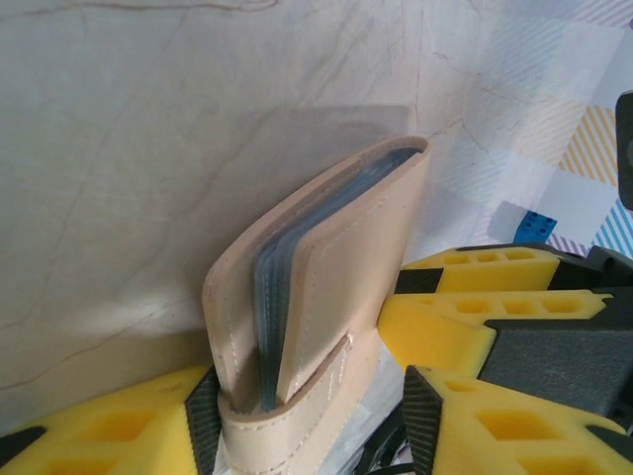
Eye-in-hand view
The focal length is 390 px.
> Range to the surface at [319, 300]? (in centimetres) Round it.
About 8 cm
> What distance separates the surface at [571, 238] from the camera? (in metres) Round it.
About 0.54 m
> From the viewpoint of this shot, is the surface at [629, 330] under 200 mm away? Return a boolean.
True
